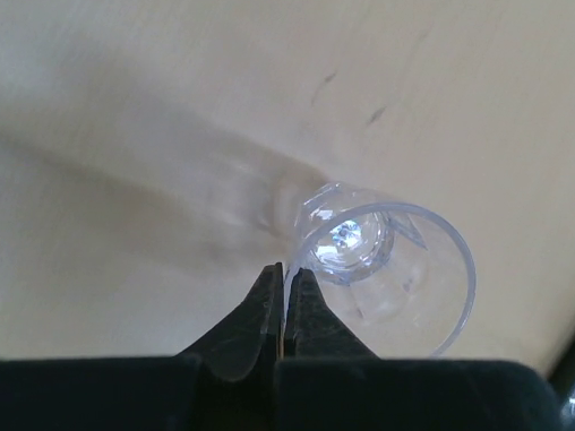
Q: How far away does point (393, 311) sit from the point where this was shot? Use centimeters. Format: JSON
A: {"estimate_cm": 25.7}
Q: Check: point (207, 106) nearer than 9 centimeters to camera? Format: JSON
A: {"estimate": false}
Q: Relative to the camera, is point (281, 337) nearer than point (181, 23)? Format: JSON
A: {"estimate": true}
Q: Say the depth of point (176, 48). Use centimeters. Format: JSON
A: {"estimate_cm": 18.0}
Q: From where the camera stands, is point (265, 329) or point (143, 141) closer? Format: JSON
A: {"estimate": "point (265, 329)"}
